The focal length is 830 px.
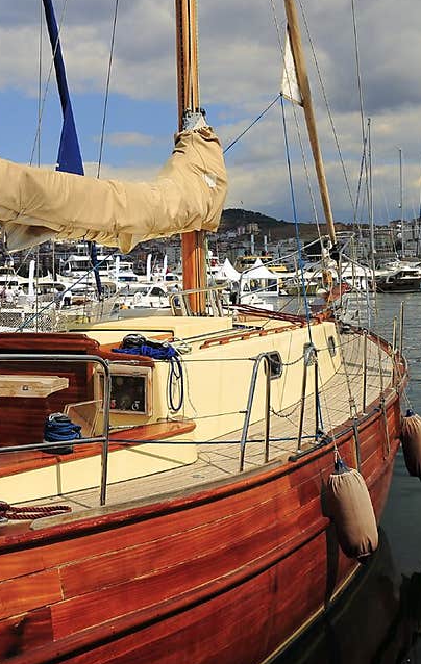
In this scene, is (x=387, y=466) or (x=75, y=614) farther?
(x=387, y=466)

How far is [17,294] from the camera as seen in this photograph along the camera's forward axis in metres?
37.5

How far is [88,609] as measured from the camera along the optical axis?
452cm

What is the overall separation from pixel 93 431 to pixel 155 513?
1359 mm

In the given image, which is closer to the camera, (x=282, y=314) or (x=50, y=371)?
(x=50, y=371)

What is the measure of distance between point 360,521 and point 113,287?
1131 inches

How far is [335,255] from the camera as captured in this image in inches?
481

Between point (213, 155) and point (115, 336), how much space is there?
8.18 feet

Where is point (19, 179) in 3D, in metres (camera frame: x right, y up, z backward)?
(-1.36, 1.08, -5.76)

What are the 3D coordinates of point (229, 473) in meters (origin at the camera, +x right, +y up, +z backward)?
(0.12, -0.91, -5.72)

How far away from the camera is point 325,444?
6861mm

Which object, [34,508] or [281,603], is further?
[281,603]

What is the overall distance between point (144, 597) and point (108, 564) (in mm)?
376

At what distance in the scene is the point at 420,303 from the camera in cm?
5335

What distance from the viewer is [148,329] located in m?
7.33

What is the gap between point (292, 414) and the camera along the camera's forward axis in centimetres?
795

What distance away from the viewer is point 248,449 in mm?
6421

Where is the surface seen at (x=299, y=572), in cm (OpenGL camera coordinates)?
(64, -173, -643)

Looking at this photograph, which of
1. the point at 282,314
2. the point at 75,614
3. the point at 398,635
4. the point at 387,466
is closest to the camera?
the point at 75,614

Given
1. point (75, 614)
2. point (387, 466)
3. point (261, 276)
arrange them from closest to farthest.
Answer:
point (75, 614) < point (387, 466) < point (261, 276)

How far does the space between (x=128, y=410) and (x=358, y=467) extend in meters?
2.47

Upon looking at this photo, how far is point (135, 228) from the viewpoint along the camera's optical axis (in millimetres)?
6999

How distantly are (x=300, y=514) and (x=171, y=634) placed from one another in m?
1.60
